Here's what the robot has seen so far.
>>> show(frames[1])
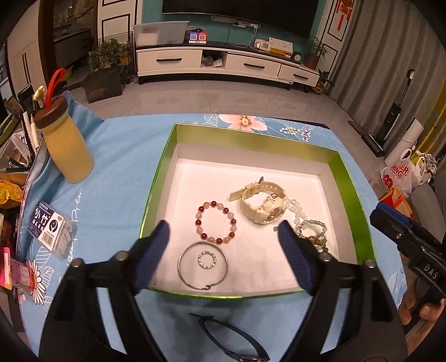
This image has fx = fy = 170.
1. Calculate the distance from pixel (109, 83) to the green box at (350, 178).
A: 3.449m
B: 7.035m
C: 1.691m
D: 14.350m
C
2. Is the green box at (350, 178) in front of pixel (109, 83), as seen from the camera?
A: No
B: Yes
B
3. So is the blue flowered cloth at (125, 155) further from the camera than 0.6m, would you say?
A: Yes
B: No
B
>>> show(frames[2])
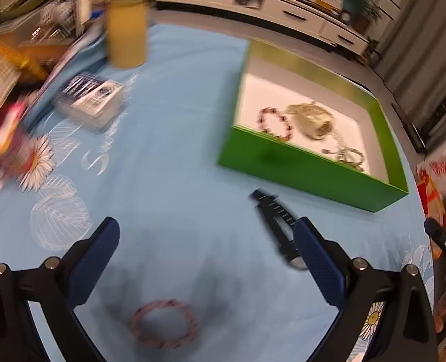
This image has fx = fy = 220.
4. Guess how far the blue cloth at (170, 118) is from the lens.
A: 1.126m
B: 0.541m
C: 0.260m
C
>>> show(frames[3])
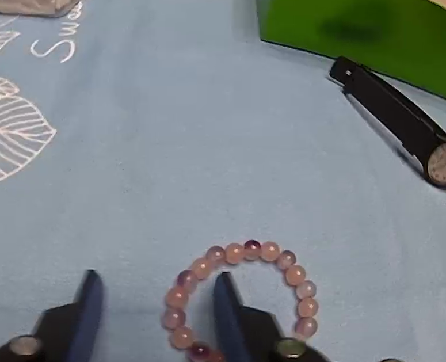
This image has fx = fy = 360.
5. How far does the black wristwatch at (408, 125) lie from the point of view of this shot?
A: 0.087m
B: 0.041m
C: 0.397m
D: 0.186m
D
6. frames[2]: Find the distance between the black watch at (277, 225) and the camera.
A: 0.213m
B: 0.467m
A
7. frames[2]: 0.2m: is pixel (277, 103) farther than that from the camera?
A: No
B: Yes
B
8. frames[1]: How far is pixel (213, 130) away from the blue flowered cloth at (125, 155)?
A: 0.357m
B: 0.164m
B
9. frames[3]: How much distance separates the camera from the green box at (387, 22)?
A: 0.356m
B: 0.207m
B
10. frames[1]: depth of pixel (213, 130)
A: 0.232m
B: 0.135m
A
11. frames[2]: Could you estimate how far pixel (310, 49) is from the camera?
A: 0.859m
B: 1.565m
B
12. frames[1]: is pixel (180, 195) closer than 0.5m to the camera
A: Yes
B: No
A
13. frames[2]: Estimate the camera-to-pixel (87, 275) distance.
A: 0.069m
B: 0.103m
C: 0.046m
A
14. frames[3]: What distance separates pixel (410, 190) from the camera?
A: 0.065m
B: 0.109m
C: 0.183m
C
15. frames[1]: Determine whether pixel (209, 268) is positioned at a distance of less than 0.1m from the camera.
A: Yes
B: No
B
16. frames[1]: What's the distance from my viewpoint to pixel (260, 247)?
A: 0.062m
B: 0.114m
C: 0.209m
C
